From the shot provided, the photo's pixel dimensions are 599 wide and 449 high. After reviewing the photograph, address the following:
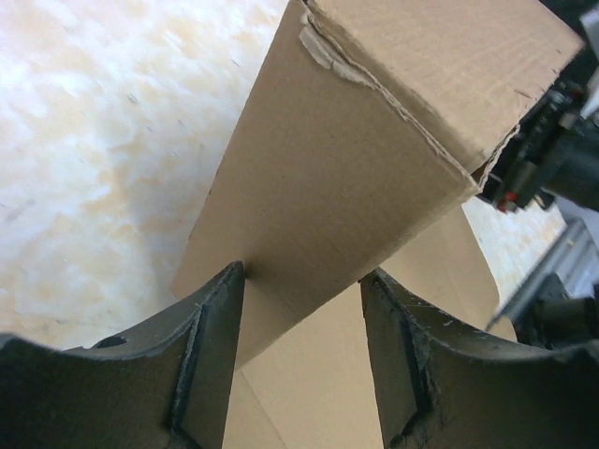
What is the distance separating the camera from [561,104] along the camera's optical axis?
259 millimetres

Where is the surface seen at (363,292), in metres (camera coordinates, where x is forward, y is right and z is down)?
(0.145, 0.023, 0.027)

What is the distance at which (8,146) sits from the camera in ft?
0.702

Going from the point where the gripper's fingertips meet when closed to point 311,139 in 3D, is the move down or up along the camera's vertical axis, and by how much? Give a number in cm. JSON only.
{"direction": "up", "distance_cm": 4.4}

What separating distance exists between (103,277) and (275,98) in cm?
17.5

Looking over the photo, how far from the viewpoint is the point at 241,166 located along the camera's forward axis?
0.132m

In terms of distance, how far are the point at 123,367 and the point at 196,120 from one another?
0.874 ft

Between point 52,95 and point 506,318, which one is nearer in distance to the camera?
point 52,95

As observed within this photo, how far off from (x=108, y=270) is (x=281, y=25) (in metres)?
0.190

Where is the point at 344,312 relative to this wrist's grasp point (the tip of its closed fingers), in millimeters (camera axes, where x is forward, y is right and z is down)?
(166, 34, 57)

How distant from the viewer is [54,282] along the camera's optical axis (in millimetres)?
207

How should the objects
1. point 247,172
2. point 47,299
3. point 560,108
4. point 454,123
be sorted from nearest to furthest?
point 454,123 → point 247,172 → point 47,299 → point 560,108

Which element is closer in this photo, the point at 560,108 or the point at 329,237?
the point at 329,237

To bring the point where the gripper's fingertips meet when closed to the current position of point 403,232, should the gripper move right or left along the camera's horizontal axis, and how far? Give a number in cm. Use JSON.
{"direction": "right", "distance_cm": 2.6}

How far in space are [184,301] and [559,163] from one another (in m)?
0.286

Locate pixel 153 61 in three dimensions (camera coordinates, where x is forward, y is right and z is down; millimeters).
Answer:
(283, -118, -128)

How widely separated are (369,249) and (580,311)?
0.465 metres

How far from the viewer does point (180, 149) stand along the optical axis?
27.5 centimetres

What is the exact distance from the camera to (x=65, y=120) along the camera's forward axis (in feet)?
0.773

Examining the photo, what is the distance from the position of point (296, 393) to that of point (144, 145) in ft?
0.693

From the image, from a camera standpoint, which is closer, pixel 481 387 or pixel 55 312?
pixel 481 387

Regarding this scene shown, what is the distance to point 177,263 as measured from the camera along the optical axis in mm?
249

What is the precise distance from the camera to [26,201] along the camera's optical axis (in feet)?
0.692

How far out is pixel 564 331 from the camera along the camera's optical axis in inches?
17.57

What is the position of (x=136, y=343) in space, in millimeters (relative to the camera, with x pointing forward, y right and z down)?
(73, -34, 24)

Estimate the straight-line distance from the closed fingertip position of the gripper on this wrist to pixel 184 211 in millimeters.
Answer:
146

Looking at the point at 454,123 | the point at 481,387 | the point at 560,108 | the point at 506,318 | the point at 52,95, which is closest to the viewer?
the point at 481,387
